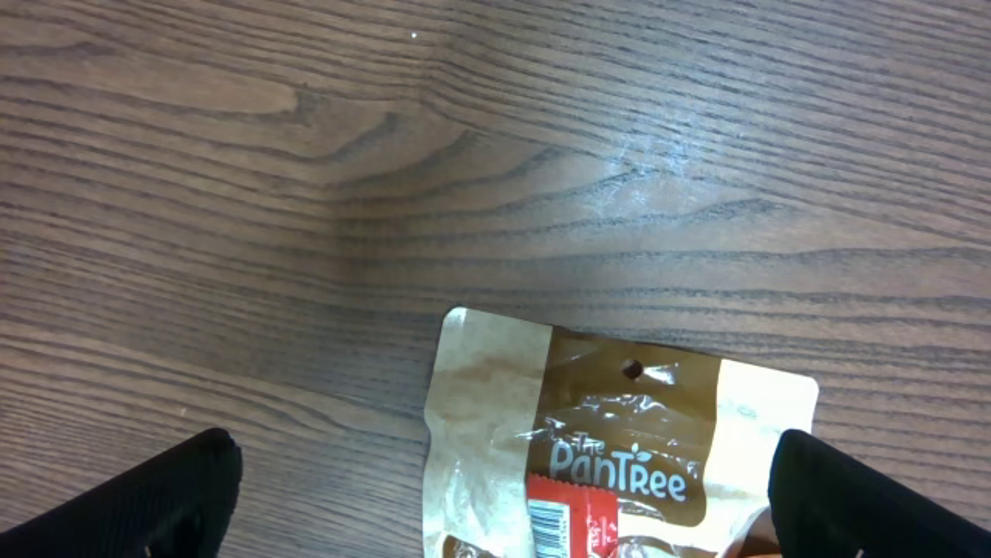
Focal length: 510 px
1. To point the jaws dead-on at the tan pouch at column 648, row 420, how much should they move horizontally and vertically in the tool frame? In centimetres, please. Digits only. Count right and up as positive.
+5.9, -6.2
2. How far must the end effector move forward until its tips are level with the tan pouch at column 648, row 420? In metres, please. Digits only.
0.080
